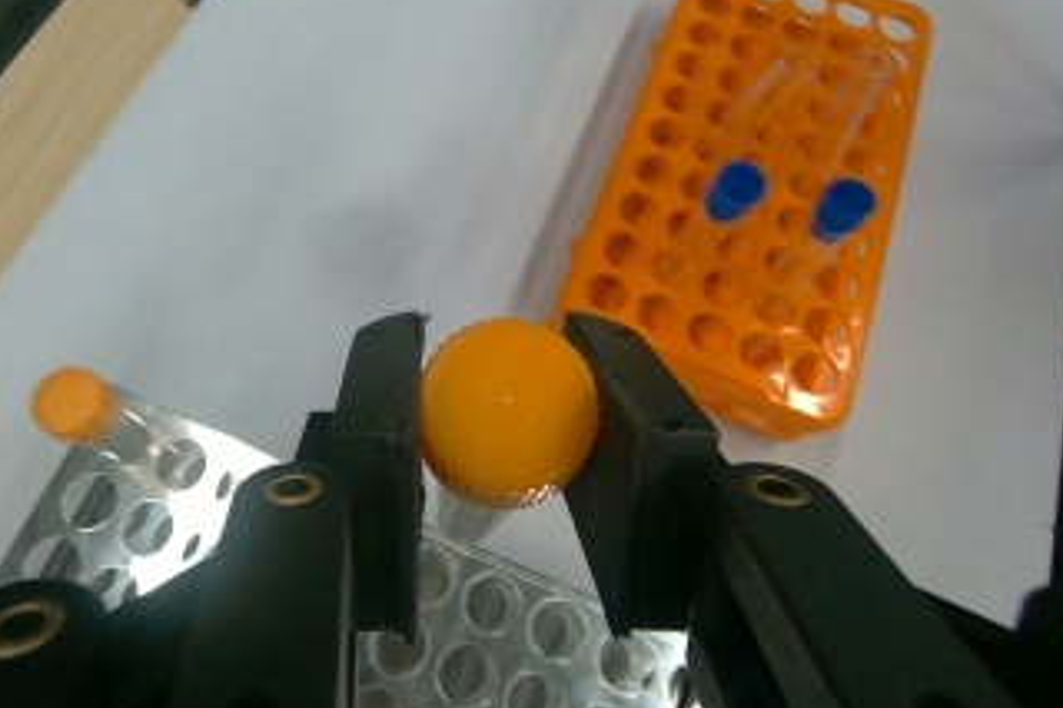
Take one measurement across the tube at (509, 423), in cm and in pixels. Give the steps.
Physical size ≈ 2.3 cm
Edge pixels: (487, 324), (528, 505)
Apparent size = √((528 − 487)² + (505 − 324)²) = 186 px
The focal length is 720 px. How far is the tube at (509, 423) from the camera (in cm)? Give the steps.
Depth = focal length × physical size / apparent size = 720 × 2.3 / 186 = 8.9 cm
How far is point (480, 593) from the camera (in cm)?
23.9
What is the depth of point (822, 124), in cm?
34.0
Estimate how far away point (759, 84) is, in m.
0.349
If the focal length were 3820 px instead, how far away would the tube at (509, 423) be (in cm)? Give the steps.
Depth = focal length × physical size / apparent size = 3820 × 2.3 / 186 = 47.2 cm
